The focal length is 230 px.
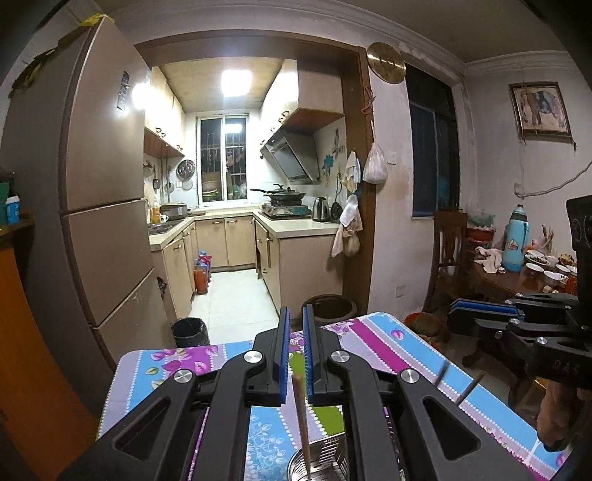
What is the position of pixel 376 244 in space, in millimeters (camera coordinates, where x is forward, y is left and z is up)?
(1447, -537, 55)

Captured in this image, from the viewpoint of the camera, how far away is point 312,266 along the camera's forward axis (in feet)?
5.538

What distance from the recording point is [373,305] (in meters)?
1.587

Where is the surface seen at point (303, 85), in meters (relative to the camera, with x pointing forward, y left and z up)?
(1.308, -0.058, 1.185)

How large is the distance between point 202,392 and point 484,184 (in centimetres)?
252.3

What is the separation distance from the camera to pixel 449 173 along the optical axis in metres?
1.683

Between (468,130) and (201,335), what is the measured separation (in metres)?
2.925

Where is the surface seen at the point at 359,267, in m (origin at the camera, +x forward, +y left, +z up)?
(1.583, -0.460, -0.110)

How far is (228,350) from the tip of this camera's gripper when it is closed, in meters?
0.456

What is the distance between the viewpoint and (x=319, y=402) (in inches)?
2.61

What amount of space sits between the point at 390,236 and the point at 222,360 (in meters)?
1.345

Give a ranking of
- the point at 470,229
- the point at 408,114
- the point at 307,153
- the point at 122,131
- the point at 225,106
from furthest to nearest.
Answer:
the point at 225,106 → the point at 307,153 → the point at 470,229 → the point at 408,114 → the point at 122,131

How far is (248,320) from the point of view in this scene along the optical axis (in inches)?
75.50

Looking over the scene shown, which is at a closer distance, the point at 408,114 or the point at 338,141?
the point at 408,114

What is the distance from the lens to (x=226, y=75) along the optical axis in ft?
5.756

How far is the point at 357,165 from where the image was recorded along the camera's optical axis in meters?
1.363

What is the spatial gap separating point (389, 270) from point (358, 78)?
4.509 feet

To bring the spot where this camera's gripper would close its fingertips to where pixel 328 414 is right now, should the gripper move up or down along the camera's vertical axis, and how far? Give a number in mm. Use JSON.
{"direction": "down", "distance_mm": 257}

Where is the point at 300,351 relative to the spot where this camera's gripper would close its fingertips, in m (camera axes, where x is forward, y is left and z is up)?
(0.380, -0.012, -0.202)

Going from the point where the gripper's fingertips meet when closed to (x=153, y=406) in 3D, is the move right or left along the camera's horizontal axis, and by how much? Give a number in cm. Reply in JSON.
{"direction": "left", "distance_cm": 4.6}

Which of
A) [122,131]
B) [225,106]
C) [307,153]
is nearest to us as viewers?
[122,131]

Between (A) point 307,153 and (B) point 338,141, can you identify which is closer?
(B) point 338,141

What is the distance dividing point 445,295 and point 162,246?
2.249 m

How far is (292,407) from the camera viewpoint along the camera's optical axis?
0.352 metres

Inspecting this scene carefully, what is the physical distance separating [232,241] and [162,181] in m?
1.366

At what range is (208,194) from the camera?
10.425 feet
